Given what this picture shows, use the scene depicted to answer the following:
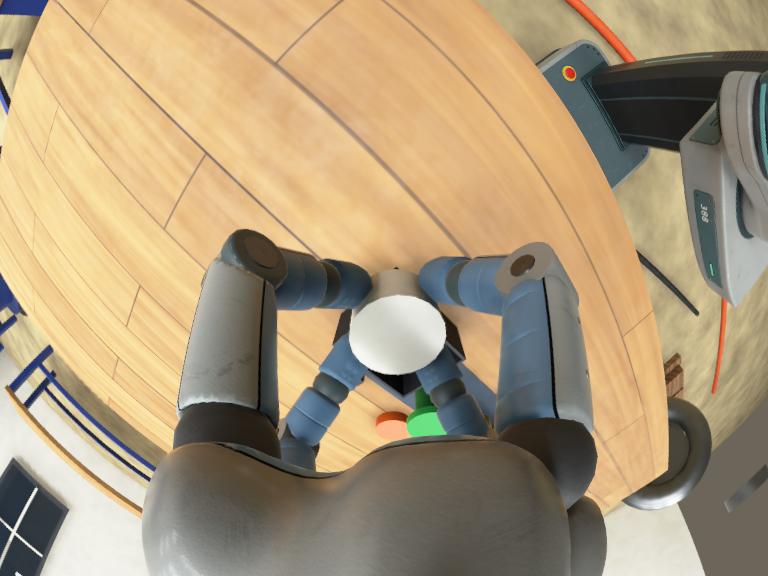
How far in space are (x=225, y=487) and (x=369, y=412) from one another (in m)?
0.443

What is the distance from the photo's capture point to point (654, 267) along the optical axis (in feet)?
3.533

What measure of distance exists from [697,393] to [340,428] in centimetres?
341.6

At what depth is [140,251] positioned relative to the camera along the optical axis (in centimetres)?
32.4

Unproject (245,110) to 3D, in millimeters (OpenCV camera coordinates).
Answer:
(-141, -180, 248)

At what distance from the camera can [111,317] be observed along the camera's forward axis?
0.386 metres

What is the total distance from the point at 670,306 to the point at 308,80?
204.6 cm

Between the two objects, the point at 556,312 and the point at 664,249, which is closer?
the point at 556,312

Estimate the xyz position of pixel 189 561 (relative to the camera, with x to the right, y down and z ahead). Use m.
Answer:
(-0.026, 0.037, 0.022)

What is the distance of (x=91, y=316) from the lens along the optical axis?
390mm

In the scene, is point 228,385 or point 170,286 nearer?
point 228,385

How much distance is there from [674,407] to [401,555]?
6.941 feet

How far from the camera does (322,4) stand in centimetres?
19.5

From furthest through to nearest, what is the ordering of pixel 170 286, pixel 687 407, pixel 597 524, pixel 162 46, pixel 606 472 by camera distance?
pixel 687 407 > pixel 606 472 > pixel 170 286 > pixel 162 46 > pixel 597 524

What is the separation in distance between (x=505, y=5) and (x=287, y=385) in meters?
1.310

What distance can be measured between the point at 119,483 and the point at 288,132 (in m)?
6.143

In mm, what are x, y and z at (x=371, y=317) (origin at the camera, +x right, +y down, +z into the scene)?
(-5, 13, 129)

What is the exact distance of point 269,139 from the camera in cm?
26.3

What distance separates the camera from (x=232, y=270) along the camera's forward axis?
72mm

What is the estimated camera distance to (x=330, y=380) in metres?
0.139

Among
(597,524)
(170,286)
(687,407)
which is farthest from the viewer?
(687,407)

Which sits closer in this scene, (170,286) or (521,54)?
(521,54)

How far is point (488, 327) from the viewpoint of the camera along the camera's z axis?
14.15 inches
